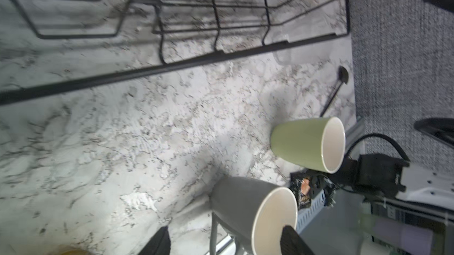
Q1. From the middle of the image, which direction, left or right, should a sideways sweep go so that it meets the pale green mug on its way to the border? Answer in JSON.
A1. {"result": "right"}

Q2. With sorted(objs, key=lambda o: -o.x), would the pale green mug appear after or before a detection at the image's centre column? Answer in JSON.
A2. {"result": "before"}

